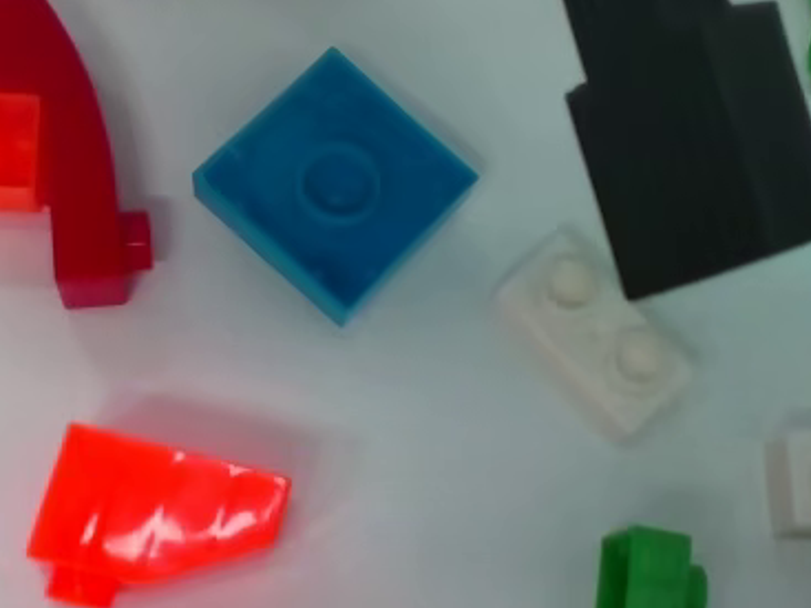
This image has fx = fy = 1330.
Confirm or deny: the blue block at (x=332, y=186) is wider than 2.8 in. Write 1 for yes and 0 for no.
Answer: 0
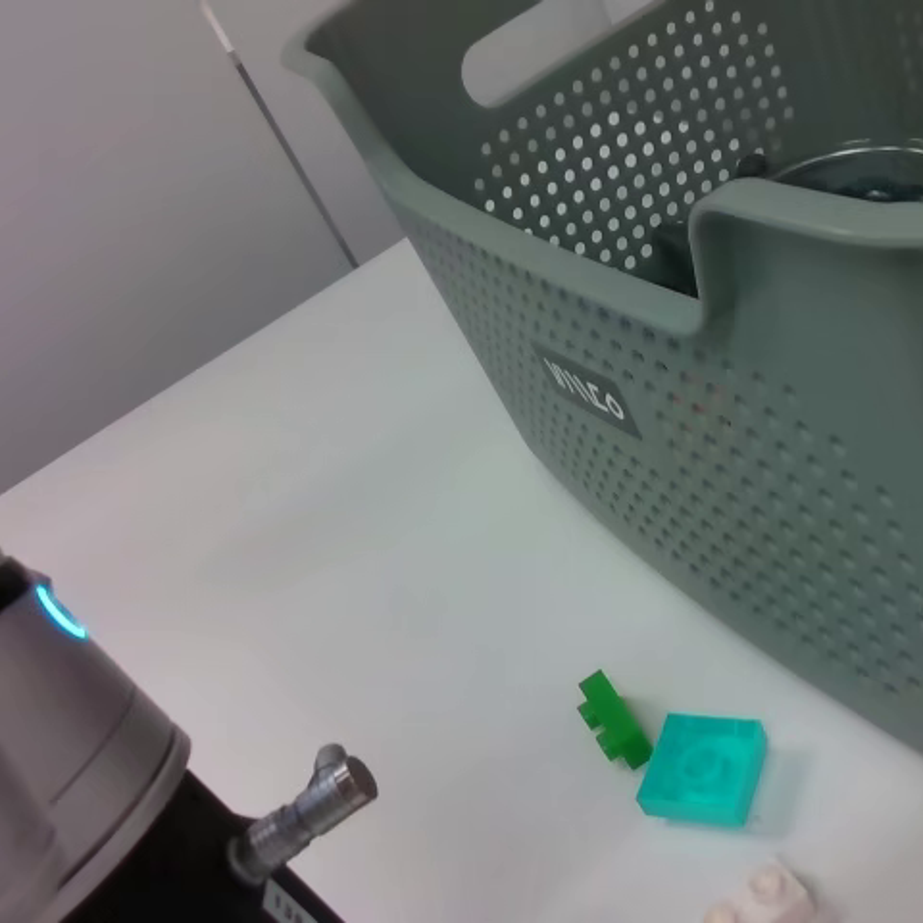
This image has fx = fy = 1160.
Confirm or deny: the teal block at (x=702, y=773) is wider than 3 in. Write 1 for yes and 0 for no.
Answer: 0
